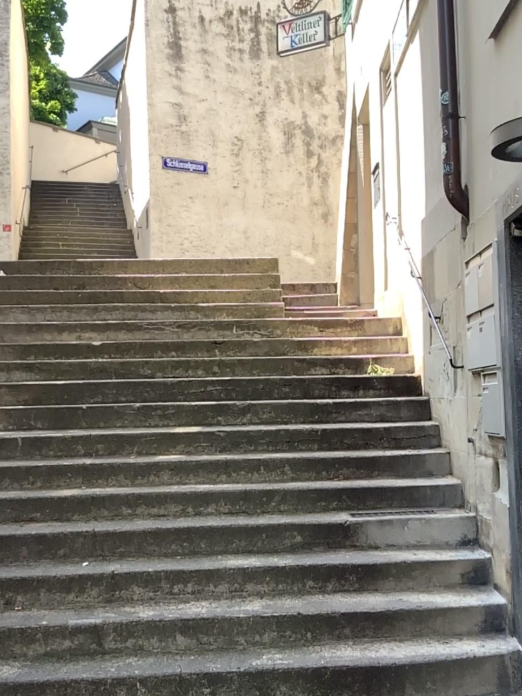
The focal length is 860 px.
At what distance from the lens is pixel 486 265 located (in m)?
4.43

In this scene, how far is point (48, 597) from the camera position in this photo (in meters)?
4.30

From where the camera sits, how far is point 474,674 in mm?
3859

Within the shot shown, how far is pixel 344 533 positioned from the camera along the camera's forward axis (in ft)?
15.7

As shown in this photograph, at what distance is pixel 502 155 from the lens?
3975mm

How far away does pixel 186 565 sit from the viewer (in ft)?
14.8

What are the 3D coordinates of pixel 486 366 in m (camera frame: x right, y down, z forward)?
(1.18, 0.10, 4.53)

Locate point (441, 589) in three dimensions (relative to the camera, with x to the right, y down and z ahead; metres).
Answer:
(0.91, 1.21, 4.29)

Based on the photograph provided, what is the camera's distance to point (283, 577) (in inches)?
176

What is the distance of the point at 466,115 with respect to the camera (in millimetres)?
4773

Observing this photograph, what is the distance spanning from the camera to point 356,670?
380 cm
